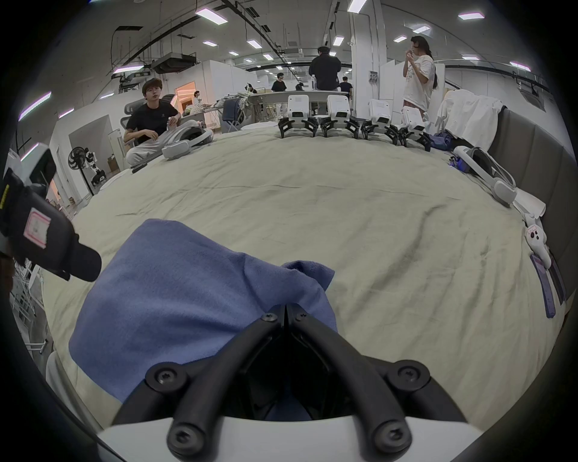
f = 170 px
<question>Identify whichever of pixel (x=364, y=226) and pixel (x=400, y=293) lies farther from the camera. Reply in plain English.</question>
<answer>Farther: pixel (x=364, y=226)</answer>
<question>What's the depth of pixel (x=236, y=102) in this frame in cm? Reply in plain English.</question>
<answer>Estimated at 167.0 centimeters.</answer>
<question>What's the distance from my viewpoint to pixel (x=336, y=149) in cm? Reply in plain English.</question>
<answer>I'd say 43.9 centimeters.</answer>
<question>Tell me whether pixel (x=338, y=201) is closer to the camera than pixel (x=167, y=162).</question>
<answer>Yes</answer>
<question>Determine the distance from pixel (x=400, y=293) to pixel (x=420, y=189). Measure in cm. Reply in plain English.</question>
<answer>24.5 centimeters or so.</answer>
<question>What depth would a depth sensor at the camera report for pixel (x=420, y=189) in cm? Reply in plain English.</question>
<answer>Roughly 26.0 centimeters from the viewpoint.</answer>
